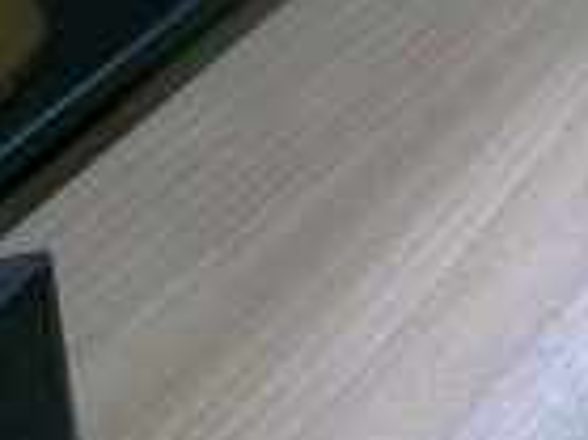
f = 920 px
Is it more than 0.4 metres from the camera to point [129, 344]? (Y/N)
N
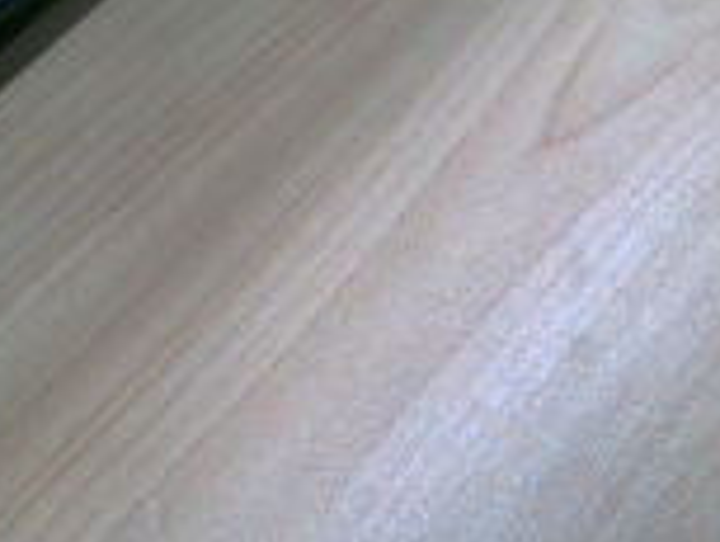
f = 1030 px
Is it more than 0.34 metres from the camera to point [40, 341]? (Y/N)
N
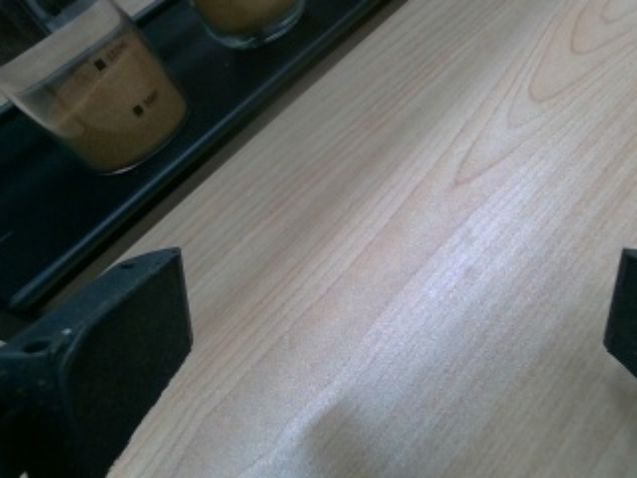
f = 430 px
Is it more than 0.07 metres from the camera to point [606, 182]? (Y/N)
Y
